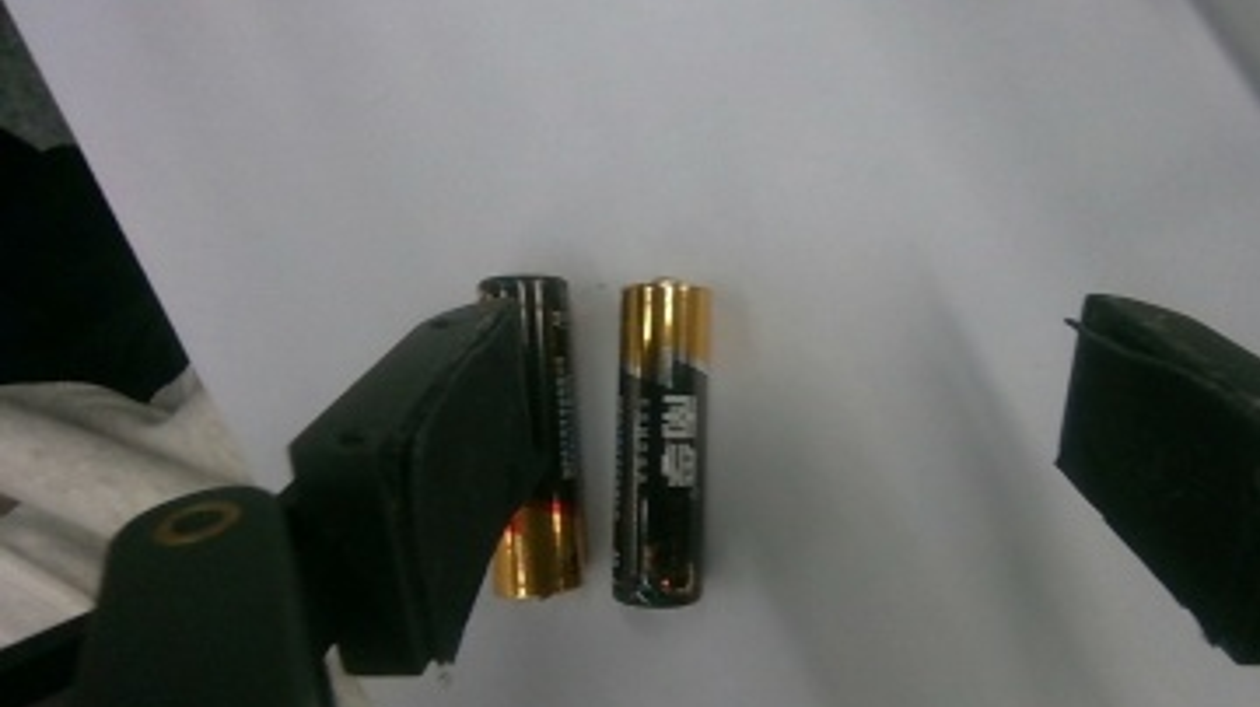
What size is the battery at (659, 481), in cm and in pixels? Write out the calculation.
Real span ≈ 5.0 cm
Edges: (656, 607), (666, 282)
Span in the image = √((666 − 656)² + (607 − 282)²) = 325 px
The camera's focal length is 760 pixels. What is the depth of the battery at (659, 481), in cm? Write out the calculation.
Distance from the camera = focal length × real span ÷ span in the image = 760 × 5.0 ÷ 325 = 11.7 cm
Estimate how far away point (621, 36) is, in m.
0.13
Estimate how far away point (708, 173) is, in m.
0.13
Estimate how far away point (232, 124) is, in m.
0.13
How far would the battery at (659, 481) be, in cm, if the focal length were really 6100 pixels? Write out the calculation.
Distance from the camera = focal length × real span ÷ span in the image = 6100 × 5.0 ÷ 325 = 93.8 cm
